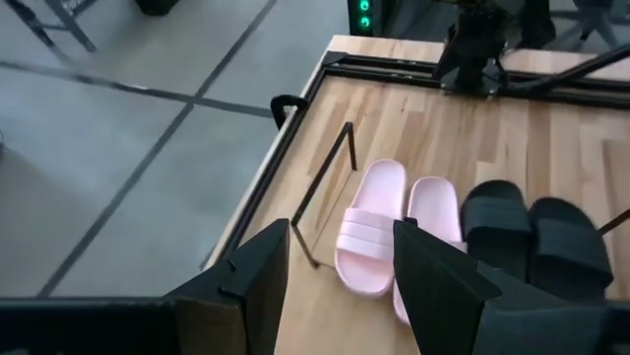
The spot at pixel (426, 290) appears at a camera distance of 7.7 cm.
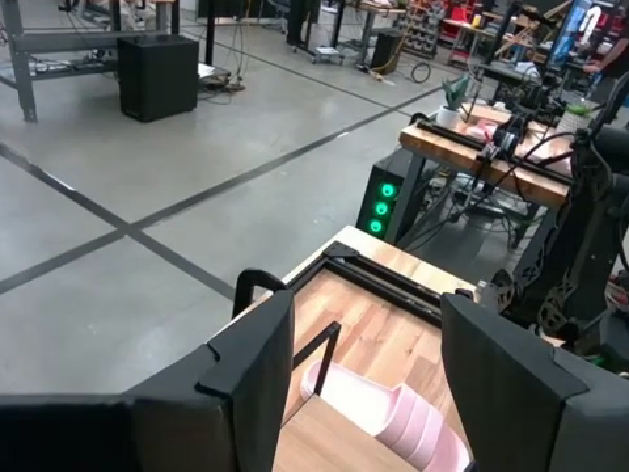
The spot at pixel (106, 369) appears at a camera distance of 158.5 cm.
